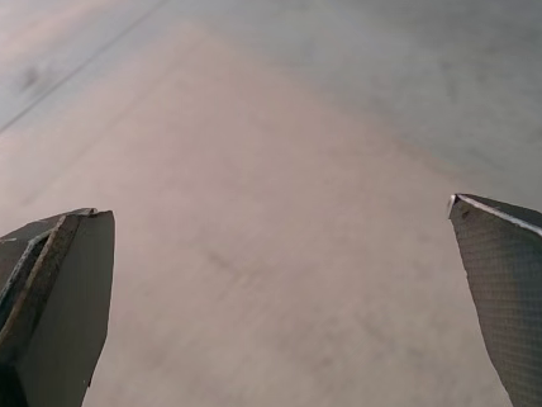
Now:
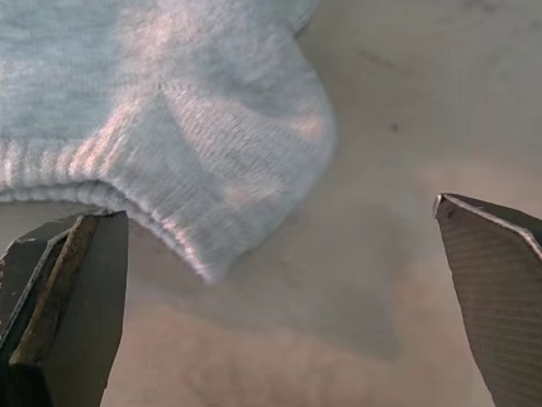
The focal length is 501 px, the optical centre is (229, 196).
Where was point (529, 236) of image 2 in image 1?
on the gripper
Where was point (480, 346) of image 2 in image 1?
on the gripper
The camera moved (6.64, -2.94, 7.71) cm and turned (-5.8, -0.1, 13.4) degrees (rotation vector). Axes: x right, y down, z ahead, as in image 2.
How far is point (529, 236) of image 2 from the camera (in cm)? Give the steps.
Same point in image 1: it moves with the camera, so can't triangulate
Depth by eye ≈ 7.3 cm
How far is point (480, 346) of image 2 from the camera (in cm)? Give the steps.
Same point in image 1: it moves with the camera, so can't triangulate
Depth by eye ≈ 8.6 cm
